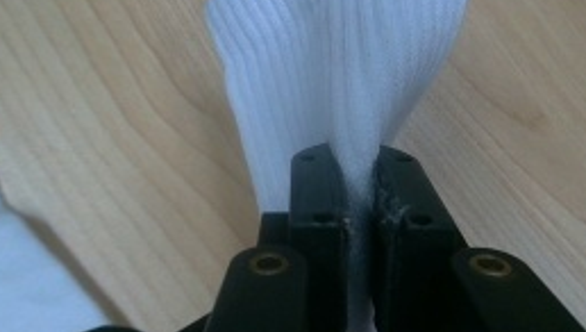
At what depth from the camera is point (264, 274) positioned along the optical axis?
7.0 cm

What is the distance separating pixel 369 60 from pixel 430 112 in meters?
0.078

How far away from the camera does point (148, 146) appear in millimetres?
157

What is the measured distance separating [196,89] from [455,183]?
9.1cm

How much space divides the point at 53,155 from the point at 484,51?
149 millimetres

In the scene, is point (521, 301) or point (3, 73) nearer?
point (521, 301)

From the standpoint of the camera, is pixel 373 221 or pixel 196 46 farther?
pixel 196 46

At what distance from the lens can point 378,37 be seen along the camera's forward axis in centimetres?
9.6

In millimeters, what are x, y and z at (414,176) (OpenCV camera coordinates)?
(22, 2, 88)

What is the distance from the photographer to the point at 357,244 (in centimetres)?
9.0

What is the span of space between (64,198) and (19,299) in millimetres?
31

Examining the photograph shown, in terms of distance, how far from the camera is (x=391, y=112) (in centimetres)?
9.7

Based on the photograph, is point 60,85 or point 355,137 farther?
point 60,85

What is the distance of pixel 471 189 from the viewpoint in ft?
0.532

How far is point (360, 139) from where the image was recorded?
94mm

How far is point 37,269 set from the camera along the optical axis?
0.140 metres

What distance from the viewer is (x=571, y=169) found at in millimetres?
167

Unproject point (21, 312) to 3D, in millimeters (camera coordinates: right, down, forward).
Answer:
(-76, 41, 139)

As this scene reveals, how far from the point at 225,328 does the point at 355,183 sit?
4.2 cm

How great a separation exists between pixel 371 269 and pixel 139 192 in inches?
3.53

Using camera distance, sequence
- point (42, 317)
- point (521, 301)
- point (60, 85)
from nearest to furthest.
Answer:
point (521, 301) → point (42, 317) → point (60, 85)

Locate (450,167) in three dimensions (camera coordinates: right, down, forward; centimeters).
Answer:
(5.3, 0.0, 16.3)

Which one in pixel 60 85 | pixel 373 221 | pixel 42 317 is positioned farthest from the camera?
pixel 60 85
